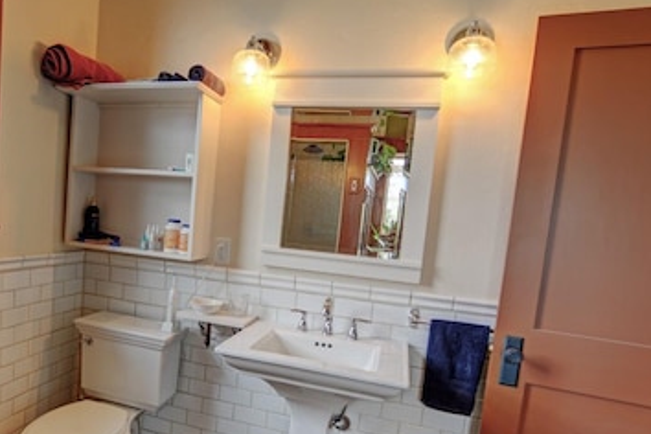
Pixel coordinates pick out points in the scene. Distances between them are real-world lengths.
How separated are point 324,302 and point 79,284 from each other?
1.25 m

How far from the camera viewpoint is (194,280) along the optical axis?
209cm

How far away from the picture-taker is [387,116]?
79.5 inches

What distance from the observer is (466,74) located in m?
1.97

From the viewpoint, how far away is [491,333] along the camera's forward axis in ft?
6.19

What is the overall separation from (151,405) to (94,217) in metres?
0.94

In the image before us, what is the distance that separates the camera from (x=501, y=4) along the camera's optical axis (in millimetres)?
1972

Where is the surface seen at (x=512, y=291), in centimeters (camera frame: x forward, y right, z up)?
(180, 63, -28)

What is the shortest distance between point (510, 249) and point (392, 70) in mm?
819

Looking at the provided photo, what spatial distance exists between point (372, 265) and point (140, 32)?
1.54m

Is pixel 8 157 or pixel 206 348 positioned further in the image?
pixel 206 348

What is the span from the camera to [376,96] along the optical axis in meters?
2.02

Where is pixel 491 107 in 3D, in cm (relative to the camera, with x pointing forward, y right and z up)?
(197, 59, 40)

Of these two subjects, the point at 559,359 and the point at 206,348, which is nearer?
the point at 559,359

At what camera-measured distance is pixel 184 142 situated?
6.95 feet

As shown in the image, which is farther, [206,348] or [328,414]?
[206,348]

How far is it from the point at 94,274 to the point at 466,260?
1717 millimetres

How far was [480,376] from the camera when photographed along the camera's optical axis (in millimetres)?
1908

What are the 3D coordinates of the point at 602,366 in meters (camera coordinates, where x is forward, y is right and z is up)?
(1.74, 0.90, -0.52)

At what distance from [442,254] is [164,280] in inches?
48.5

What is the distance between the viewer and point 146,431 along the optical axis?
2.14 metres
